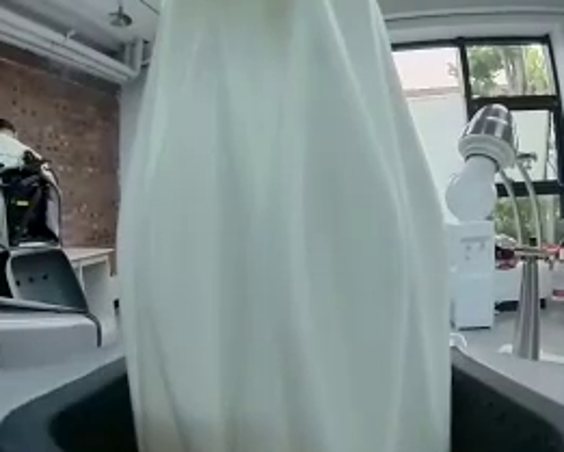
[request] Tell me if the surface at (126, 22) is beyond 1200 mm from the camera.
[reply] Yes
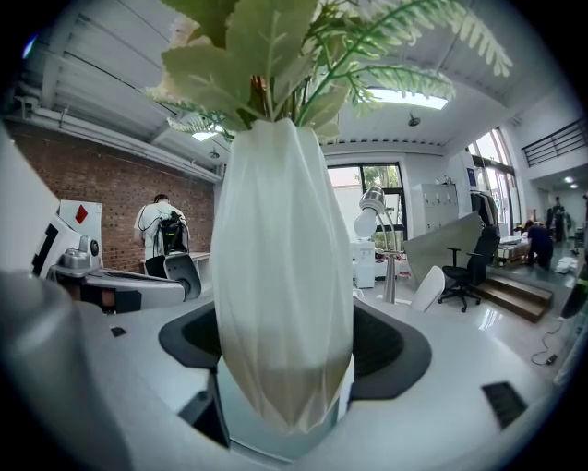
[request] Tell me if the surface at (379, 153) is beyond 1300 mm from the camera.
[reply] Yes
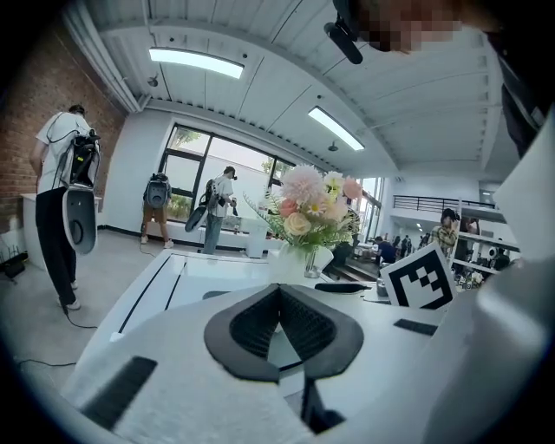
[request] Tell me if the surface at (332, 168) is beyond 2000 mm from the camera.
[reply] Yes
